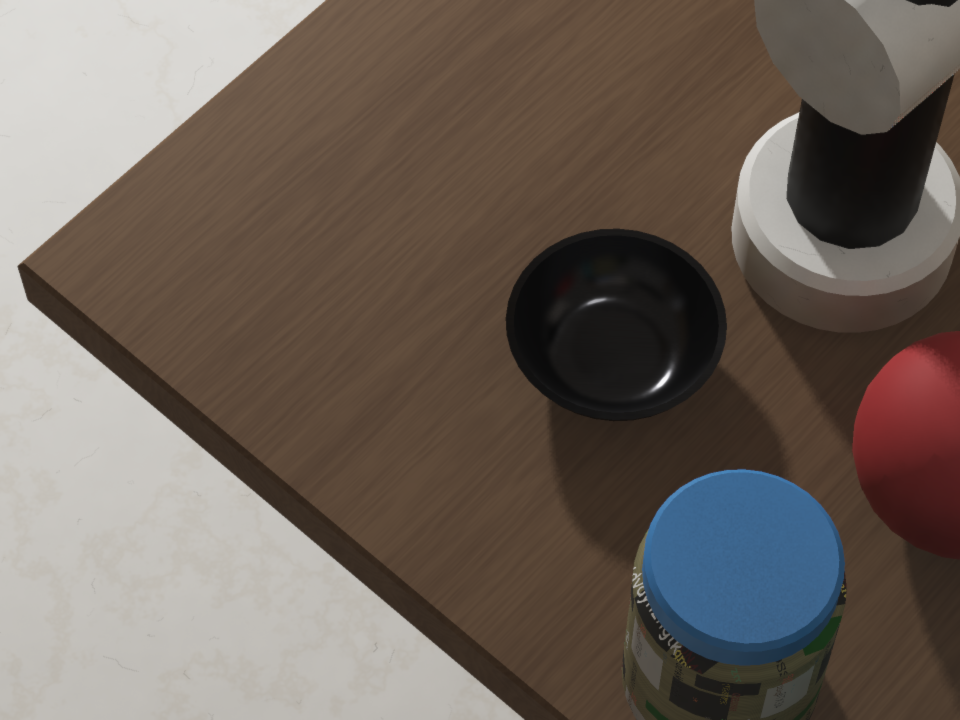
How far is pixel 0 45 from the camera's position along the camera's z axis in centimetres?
185.9

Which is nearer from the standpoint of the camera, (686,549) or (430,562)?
(686,549)

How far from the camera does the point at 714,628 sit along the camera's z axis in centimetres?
80.7

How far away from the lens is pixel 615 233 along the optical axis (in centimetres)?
97.0

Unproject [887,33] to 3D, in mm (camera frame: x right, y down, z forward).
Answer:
(129, -103, 821)

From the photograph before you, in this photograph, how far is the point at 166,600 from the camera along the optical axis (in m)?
1.646

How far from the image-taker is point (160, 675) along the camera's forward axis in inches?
63.82

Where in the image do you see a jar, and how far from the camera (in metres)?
(733, 602), 0.811 metres

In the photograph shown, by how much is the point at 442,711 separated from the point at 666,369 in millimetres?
686

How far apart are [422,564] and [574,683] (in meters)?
0.071

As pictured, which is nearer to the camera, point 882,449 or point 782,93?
point 882,449

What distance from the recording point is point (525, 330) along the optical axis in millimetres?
960

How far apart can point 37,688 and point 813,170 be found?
2.760ft

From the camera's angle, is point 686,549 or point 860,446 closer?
point 686,549

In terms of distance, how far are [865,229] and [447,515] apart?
0.604 ft

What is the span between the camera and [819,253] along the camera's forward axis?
3.125 feet

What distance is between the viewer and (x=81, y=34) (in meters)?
1.863

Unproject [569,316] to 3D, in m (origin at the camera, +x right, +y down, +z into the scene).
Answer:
(0.034, -0.016, 0.975)
